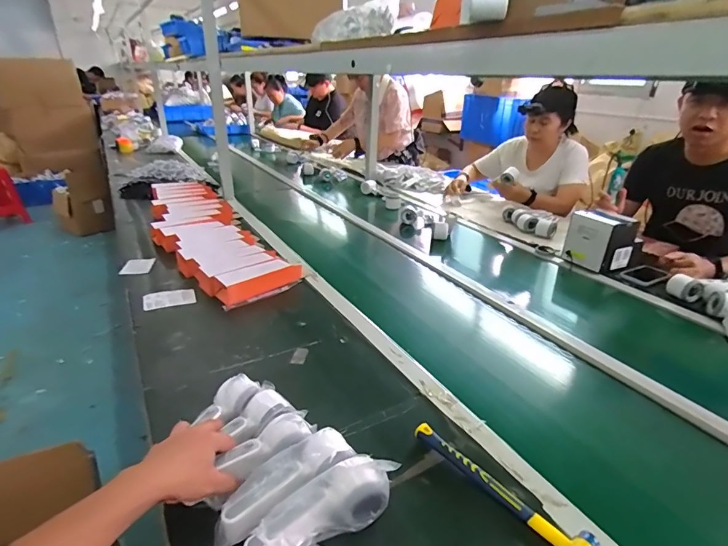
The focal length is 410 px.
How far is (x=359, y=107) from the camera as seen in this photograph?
2.459 meters

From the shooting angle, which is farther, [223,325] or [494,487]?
[223,325]

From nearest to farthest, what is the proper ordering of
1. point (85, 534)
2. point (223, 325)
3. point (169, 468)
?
point (85, 534)
point (169, 468)
point (223, 325)

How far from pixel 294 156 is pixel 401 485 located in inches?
86.68

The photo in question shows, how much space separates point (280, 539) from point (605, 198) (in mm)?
1284

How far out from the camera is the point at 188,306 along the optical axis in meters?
0.935

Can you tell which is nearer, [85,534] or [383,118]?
[85,534]

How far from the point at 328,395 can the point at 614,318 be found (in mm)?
1218

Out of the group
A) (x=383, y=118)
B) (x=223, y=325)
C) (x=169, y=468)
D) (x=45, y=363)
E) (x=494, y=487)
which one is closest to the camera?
(x=169, y=468)

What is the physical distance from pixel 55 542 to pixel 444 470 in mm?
422

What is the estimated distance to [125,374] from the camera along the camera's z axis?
2017 mm

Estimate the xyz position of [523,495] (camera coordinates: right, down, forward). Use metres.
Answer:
(0.202, 0.282, 0.525)

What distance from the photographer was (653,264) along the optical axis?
3.951 ft

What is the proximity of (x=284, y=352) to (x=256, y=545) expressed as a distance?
39.0 cm

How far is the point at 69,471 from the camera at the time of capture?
0.741 m

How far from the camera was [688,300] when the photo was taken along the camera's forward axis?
996 mm

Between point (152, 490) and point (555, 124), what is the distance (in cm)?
174.3

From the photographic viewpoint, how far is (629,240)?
112.7 cm

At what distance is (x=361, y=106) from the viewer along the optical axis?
245.3cm

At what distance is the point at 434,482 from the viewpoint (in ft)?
1.768

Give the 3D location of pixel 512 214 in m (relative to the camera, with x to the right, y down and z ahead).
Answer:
(0.541, -0.212, 1.507)

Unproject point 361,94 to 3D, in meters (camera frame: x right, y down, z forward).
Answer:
(-0.016, -1.033, 2.393)
